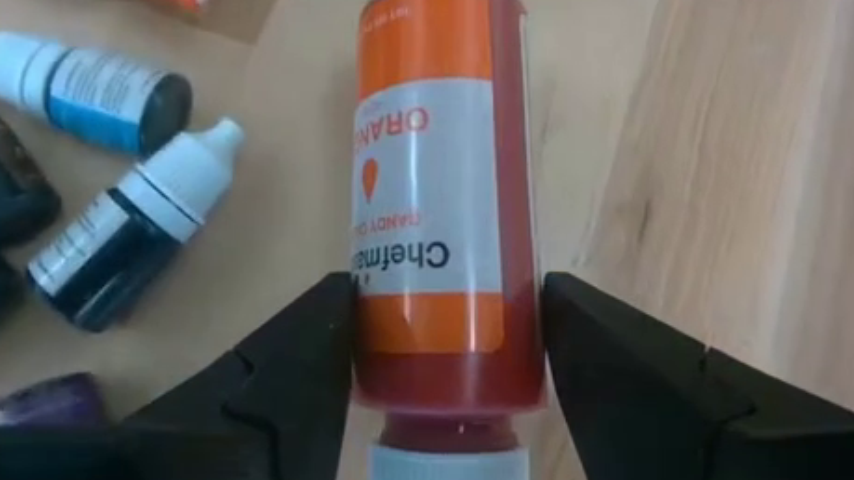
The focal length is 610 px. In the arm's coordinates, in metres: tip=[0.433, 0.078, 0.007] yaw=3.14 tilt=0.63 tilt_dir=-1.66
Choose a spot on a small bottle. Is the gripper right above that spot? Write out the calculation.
Small bottle: pixel (93, 270)
Spot straight below the gripper: (449, 295)
Offset right in the picture ≈ -0.065 m
Offset up in the picture ≈ 0.005 m
Picture right, in the arm's axes = (cos(yaw), sin(yaw)) = (cos(3.14), sin(3.14)) = (-1.000, 0.002)
Picture up, in the arm's axes = (-sin(yaw), cos(yaw)) = (-0.002, -1.000)
Move = offset right * picture right + offset up * picture up = -0.065 * (-1.000, 0.002) + 0.005 * (-0.002, -1.000) = (0.065, -0.005) m
New position = tip + move = (0.433, 0.078) + (0.065, -0.005) = (0.498, 0.073) m
Length of the move = sqrt(0.065^2 + (-0.005)^2) = 0.065 m
Lined up (within 0.02 m)? 0.065 >= 0.02, so no
